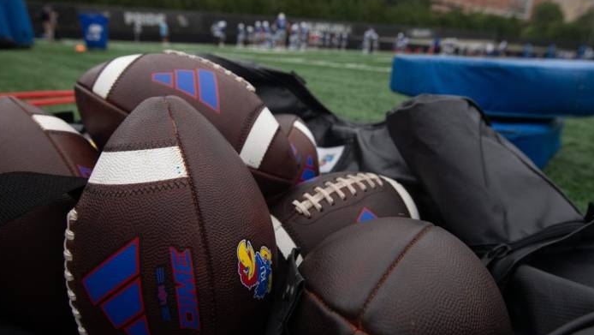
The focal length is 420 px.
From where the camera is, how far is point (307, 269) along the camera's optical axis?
655 mm

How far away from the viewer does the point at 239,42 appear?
1518 cm

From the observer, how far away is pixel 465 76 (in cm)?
193

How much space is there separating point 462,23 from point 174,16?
62.3 ft

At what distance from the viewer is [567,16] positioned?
55.4 m

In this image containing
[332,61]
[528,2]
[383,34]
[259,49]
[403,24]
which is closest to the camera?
[332,61]

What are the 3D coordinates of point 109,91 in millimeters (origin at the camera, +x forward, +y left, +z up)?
(898, 404, 164)

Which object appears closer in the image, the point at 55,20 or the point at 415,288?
the point at 415,288

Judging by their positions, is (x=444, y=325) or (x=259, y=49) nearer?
(x=444, y=325)

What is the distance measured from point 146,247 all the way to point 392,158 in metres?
0.98

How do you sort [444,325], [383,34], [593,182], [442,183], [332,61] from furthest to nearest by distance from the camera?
[383,34] → [332,61] → [593,182] → [442,183] → [444,325]

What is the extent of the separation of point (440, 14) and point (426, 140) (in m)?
29.5

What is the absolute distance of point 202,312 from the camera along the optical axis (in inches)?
22.5

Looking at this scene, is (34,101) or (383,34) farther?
(383,34)

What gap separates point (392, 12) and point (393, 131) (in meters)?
25.3

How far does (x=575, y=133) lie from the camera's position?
308 centimetres

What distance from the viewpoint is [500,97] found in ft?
6.21

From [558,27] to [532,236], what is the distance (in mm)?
40355

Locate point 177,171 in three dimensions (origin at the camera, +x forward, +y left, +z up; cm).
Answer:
(61, 17, -1)

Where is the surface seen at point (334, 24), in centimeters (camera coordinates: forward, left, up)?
(1839, -162, 621)

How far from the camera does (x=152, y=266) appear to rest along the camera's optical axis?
0.56m

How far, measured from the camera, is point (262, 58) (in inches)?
336

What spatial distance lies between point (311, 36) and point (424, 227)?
18119 mm
